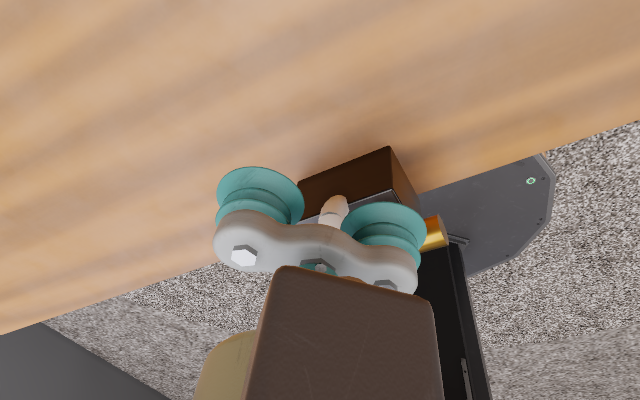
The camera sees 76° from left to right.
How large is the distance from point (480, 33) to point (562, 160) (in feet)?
3.733

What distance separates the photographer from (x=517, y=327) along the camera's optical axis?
177.6 centimetres

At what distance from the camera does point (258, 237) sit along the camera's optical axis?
12.8 centimetres

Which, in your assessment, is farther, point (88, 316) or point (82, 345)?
point (82, 345)

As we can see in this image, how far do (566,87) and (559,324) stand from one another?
5.940ft

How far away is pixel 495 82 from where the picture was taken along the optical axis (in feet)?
0.845

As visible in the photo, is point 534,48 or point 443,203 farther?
point 443,203

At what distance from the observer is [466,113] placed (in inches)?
10.77

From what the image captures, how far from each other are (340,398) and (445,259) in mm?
1019

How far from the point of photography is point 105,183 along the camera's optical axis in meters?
0.349

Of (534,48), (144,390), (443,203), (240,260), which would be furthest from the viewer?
(144,390)

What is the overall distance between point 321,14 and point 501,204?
88.7 centimetres

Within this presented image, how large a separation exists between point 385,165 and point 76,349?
2572 millimetres

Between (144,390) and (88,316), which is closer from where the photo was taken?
(88,316)

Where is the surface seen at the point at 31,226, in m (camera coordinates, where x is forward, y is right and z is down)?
(0.397, -0.280, 0.026)

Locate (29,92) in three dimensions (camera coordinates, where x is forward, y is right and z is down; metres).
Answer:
(0.295, -0.209, -0.078)

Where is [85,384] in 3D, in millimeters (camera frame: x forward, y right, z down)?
(2249, -1288, 1013)

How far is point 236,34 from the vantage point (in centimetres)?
25.3

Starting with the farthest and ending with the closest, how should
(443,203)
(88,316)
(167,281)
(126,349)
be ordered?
1. (126,349)
2. (88,316)
3. (167,281)
4. (443,203)

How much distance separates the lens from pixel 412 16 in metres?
0.236

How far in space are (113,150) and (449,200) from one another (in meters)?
0.837

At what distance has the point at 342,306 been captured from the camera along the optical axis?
72 millimetres

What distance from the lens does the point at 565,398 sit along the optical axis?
7.101ft
